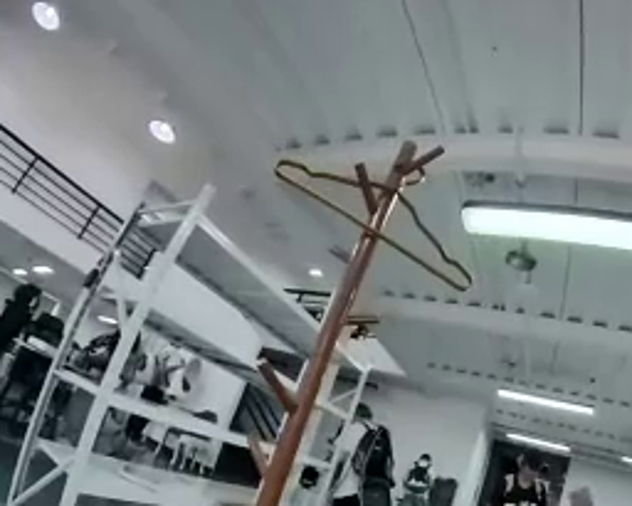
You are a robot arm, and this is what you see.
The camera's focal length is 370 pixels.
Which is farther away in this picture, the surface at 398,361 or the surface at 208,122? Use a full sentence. Comparing the surface at 208,122 and the surface at 398,361, the more distant object is the surface at 398,361.
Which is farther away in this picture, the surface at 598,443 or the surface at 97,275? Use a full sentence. Comparing the surface at 97,275 and the surface at 598,443, the more distant object is the surface at 598,443.
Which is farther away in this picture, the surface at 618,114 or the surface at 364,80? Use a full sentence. Comparing the surface at 364,80 and the surface at 618,114, the more distant object is the surface at 364,80.
